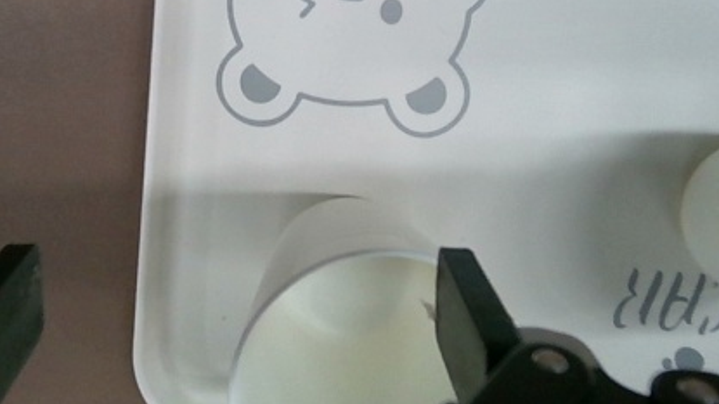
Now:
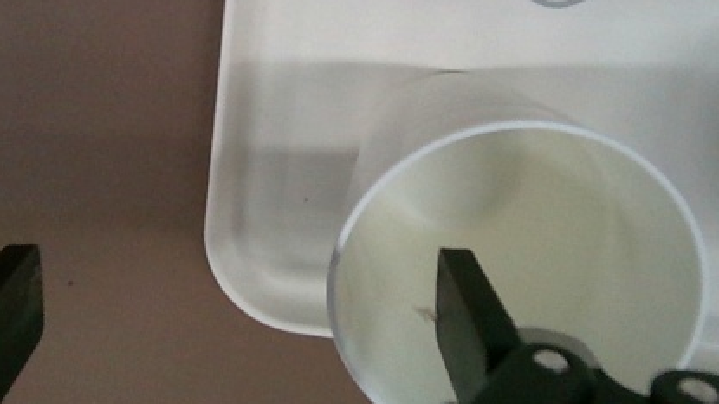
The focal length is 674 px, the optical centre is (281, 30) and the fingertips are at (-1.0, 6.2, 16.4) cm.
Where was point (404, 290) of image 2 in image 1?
[307, 397]
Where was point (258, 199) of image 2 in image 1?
[181, 318]
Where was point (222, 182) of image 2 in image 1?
[148, 303]
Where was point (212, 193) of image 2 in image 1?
[138, 315]
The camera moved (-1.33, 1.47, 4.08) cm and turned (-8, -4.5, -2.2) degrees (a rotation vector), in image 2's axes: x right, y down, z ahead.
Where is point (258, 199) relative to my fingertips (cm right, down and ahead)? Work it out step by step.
Same point in image 1: (181, 318)
Lens distortion: small
Without the rotation = (181, 318) rotated by (8, 4.5, 2.2) degrees = (229, 208)
Shift in x = 229 - 258 = -29 px
Pixels from centre = 229 - 281 = -52 px
Depth = (focal length * move right - pixels from centre * move ahead) / shift = (674 * (-1.33) - (-52) * 4.08) / (-29) = (-896.42 - (-212.16)) / (-29) = -684.26 / (-29) = 23.6 cm
Right of the camera = (x - centre x) * depth / focal length = (258 - 281) * 23.6 / 674 = -0.8 cm
Down from the camera = (y - centre y) * depth / focal length = (199 - 30) * 23.6 / 674 = 5.9 cm
From the fingertips = (right, down, depth) - fingertips = (-0.8, 5.9, 23.6) - (-1.0, 6.2, 16.4) = (0.2, -0.3, 7.2) cm
Would the fingertips close on that exact spot? no
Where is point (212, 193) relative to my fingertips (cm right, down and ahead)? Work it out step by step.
Same point in image 1: (138, 315)
Lens distortion: small
Without the rotation = (138, 315) rotated by (8, 4.5, 2.2) degrees = (189, 202)
Shift in x = 189 - 212 = -23 px
Pixels from centre = 189 - 281 = -92 px
Depth = (focal length * move right - pixels from centre * move ahead) / shift = (674 * (-1.33) - (-92) * 4.08) / (-23) = (-896.42 - (-375.36)) / (-23) = -521.06 / (-23) = 22.7 cm
Right of the camera = (x - centre x) * depth / focal length = (212 - 281) * 22.7 / 674 = -2.3 cm
Down from the camera = (y - centre y) * depth / focal length = (193 - 30) * 22.7 / 674 = 5.5 cm
From the fingertips = (right, down, depth) - fingertips = (-2.3, 5.5, 22.7) - (-1.0, 6.2, 16.4) = (-1.3, -0.7, 6.3) cm
Would the fingertips close on that exact spot? no
